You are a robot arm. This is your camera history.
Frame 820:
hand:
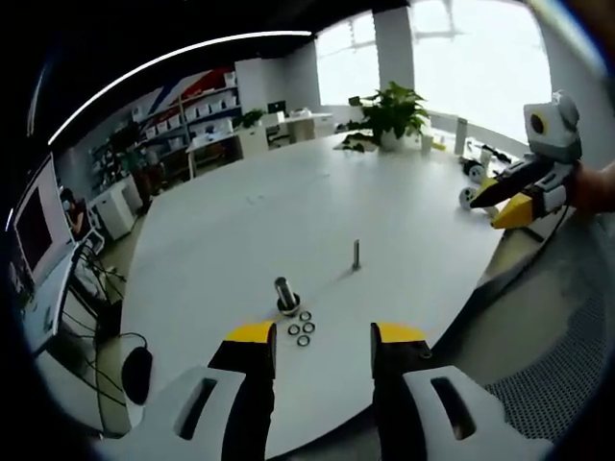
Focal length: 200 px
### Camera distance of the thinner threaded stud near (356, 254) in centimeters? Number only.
33.1

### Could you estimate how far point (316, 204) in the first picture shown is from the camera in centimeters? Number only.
54.4

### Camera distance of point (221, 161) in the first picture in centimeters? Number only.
375.2

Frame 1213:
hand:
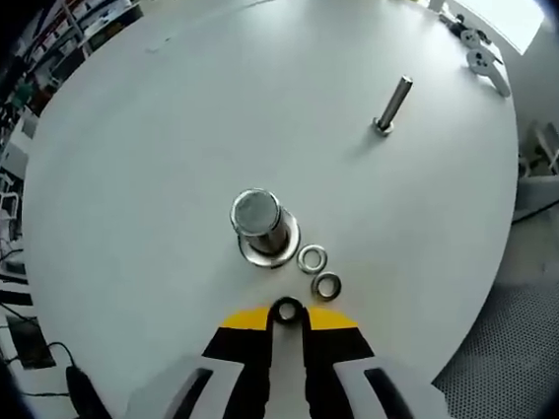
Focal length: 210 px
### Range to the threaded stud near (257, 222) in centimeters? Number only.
7.2

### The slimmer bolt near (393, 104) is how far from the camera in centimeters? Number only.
12.7

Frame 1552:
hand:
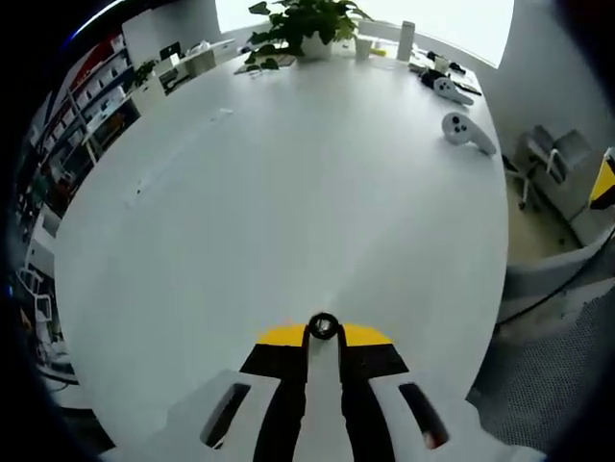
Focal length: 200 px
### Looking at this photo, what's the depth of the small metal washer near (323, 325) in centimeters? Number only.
12.7

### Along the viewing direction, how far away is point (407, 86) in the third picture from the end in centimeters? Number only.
198.3

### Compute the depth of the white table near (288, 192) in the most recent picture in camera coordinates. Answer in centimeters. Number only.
24.6

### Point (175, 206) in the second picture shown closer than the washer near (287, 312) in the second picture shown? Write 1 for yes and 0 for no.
0

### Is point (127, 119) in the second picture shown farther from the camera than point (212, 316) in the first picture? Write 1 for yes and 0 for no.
0

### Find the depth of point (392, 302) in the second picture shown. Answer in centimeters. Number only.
11.9

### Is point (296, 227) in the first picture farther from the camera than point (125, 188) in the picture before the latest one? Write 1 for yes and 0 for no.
1

